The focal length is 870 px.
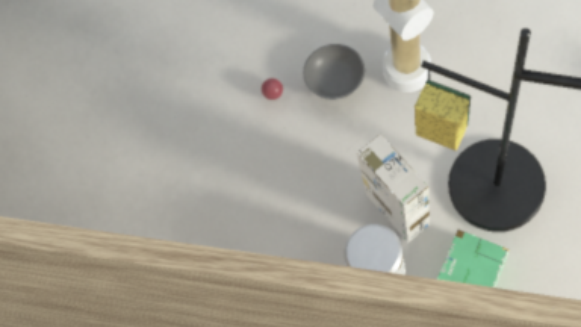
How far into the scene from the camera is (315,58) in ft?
4.30

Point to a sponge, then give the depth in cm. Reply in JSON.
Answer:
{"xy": [442, 114], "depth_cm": 98.1}

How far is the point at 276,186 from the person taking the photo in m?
1.27

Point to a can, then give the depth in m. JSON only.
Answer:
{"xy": [374, 250], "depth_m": 1.096}

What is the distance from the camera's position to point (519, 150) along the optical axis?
3.980 feet

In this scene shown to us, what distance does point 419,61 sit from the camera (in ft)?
4.11

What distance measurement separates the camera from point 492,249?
115.4 cm

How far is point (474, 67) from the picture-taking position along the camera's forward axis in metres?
1.29

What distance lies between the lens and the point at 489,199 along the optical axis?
47.04 inches
